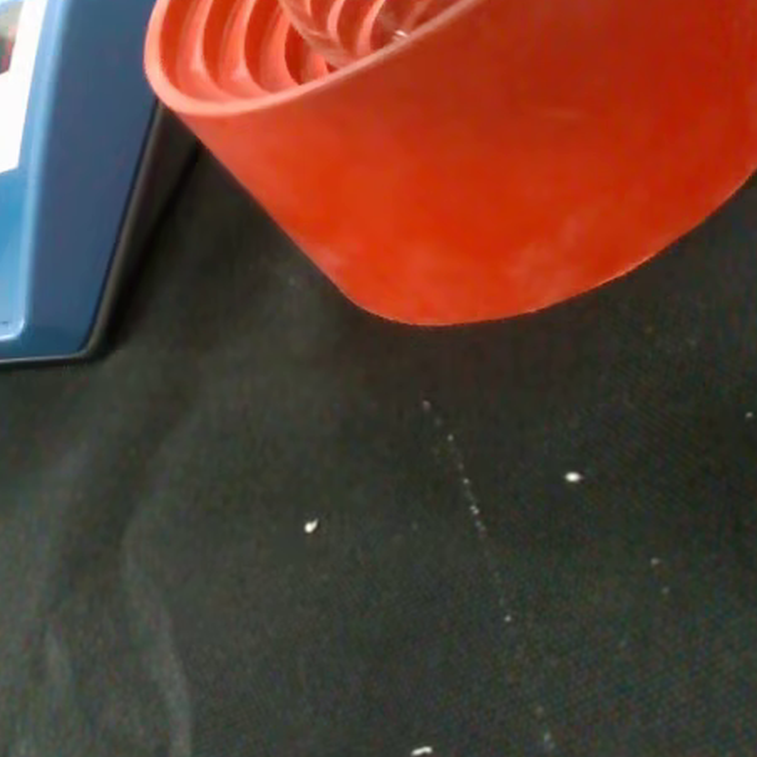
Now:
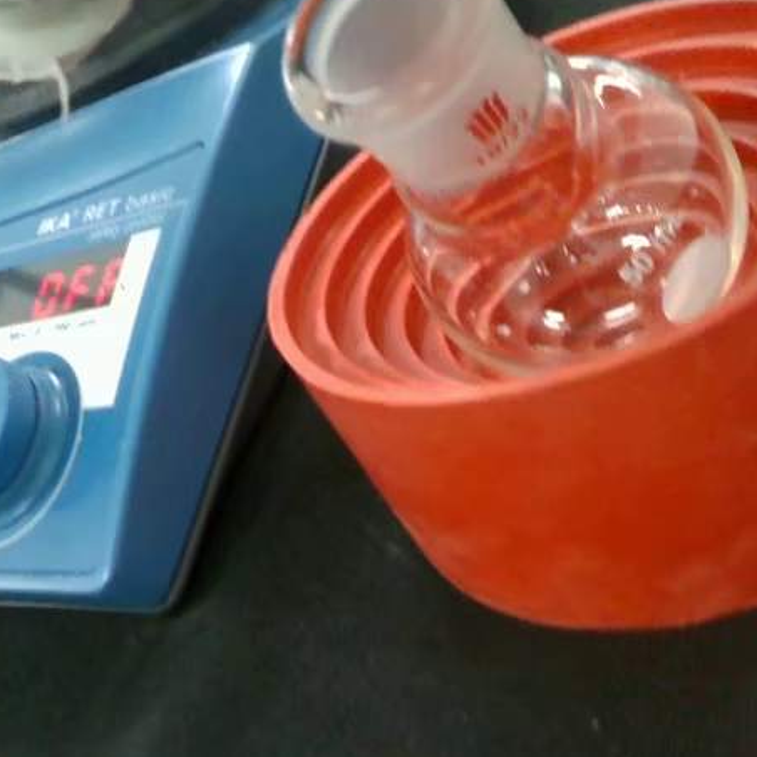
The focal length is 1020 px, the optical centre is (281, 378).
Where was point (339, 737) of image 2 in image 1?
[228, 443]
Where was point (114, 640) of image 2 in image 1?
[57, 387]
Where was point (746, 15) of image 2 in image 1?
out of view
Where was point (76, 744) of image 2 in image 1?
[25, 475]
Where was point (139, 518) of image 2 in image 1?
[50, 269]
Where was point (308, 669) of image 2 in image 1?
[209, 391]
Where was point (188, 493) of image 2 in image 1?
[99, 245]
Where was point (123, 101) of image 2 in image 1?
out of view
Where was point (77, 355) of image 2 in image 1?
out of view
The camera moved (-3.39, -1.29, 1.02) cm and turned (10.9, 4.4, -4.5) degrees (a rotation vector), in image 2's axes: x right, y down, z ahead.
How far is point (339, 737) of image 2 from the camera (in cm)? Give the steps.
Match in image 1: (228, 443)
Lens distortion: small
With the camera's turn undone = (228, 443) rotated by (-10.9, -4.4, 4.5) degrees = (133, 636)
Disparity in x = 133 − 339 = -206 px
Pixels from centre = 133 − 281 = -148 px
Depth = (focal length × move right − pixels from centre × move ahead) ÷ disparity = (1020 × (-3.39) − (-148) × 1.02) ÷ (-206) = (-3457.8 − (-150.96)) ÷ (-206) = -3306.84 ÷ (-206) = 16.1 cm
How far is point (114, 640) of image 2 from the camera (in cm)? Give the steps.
Match in image 1: (57, 387)
Lens distortion: small
With the camera's turn undone = (57, 387) rotated by (-10.9, -4.4, 4.5) degrees = (-40, 564)
Disparity in x = -40 − 114 = -154 px
Pixels from centre = -40 − 281 = -321 px
Depth = (focal length × move right − pixels from centre × move ahead) ÷ disparity = (1020 × (-3.39) − (-321) × 1.02) ÷ (-154) = (-3457.8 − (-327.42)) ÷ (-154) = -3130.38 ÷ (-154) = 20.3 cm
